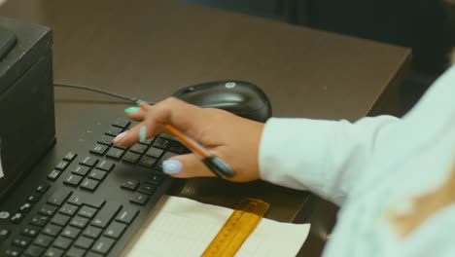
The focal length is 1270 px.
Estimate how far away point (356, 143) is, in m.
1.308
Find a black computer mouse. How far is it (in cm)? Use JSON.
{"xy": [229, 98], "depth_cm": 136.6}
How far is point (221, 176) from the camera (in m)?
1.313
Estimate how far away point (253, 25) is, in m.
1.600
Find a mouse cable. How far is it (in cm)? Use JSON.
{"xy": [102, 91], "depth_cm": 146.2}
